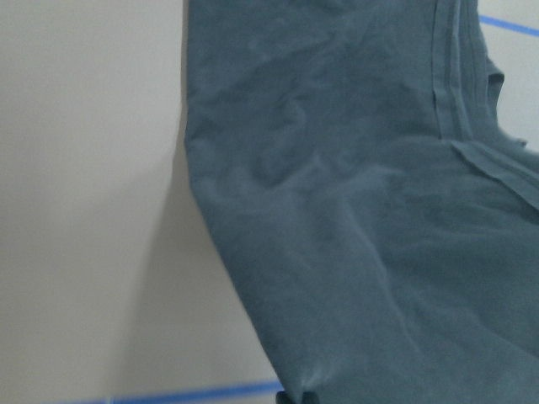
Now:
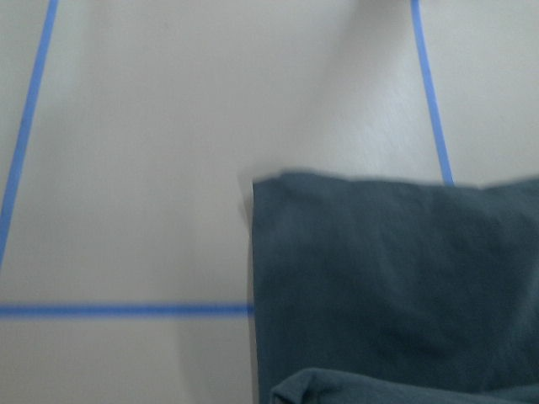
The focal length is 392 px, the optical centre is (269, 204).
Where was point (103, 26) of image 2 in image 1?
out of view
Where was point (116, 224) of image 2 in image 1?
out of view
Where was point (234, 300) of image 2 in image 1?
out of view
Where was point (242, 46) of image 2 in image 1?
out of view
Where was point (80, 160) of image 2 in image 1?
out of view
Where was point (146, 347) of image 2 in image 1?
out of view
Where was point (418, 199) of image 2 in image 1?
out of view
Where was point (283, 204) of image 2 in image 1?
out of view
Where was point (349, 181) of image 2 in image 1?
out of view
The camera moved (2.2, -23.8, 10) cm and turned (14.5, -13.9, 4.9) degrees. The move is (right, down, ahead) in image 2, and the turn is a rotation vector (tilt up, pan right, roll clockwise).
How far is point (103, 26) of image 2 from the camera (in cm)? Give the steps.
Match in image 1: out of view, so can't triangulate
Depth by eye ≈ 40.9 cm
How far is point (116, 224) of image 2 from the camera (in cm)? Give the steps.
Match in image 1: out of view, so can't triangulate
Depth by eye ≈ 33.8 cm
